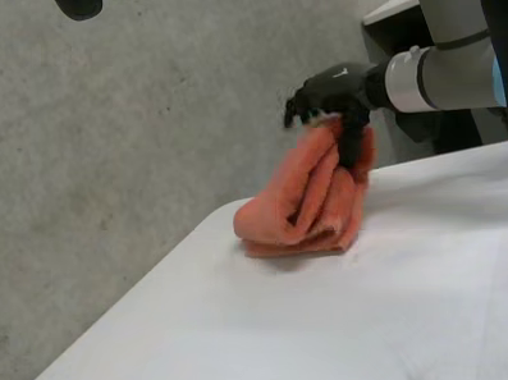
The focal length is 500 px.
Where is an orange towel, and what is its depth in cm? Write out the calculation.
Pixel: (309, 207)
Endpoints: (291, 254), (316, 127)
Span in the image = sqrt((316 - 291)^2 + (254 - 127)^2) = 129 px
Physical span: about 16.3 cm
Depth = focal length * physical span / span in the image = 500 * 16.3 / 129 = 63.2 cm
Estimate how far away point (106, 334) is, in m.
0.655
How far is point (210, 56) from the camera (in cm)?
104.6
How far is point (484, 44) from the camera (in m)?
0.441
